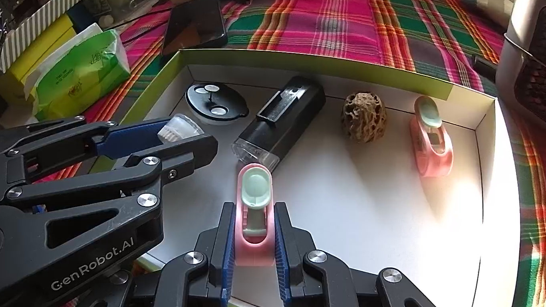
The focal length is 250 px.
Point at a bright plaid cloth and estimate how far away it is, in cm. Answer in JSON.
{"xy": [418, 29], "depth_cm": 20.7}
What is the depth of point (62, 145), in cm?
10.4
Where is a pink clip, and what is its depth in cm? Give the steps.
Pixel: (254, 216)
Endpoints: (235, 215), (274, 214)
Size in pixels = √((274 - 235)² + (215 - 214)²) = 39 px
Actual size ≈ 1.7 cm
Depth = focal length × actual size / size in pixels = 250 × 1.7 / 39 = 10.9 cm
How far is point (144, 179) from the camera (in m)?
0.090
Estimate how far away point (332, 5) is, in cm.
25.6
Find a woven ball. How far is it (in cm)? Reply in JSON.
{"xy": [363, 110], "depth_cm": 12.4}
